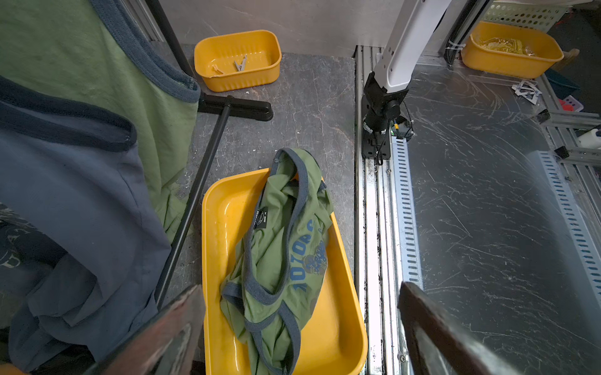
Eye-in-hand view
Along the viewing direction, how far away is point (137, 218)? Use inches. That's 11.4 inches.
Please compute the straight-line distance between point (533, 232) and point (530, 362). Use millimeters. That's roughly 237 millimeters.
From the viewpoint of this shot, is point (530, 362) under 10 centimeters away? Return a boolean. false
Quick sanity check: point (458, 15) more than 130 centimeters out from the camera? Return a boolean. false
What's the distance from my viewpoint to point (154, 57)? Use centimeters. Roughly 23.2 centimeters from the viewpoint.
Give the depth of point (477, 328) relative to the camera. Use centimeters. I'd say 38.7 centimeters.
